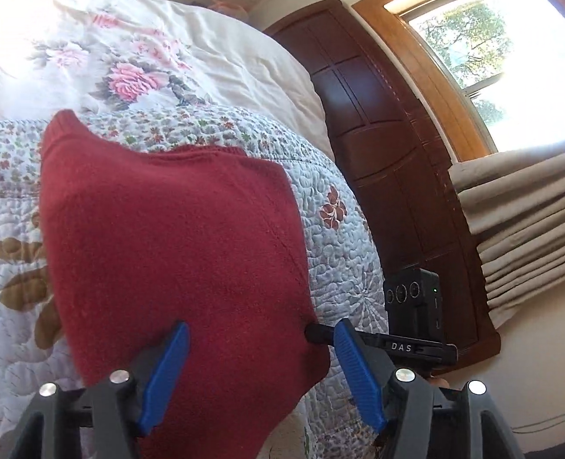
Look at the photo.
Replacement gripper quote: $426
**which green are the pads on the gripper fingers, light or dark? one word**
Blue

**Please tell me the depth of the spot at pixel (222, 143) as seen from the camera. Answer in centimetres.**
Approx. 33.5 centimetres

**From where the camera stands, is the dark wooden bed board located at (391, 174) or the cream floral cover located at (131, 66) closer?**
The cream floral cover

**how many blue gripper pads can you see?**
Two blue pads

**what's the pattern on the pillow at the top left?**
It has pink flowers with greyish leaves on a pale background.

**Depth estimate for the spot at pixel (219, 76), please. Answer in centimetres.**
Approx. 66.0 centimetres

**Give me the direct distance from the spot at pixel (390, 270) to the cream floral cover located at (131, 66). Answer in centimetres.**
Approx. 103.5 centimetres

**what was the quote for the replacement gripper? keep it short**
$426

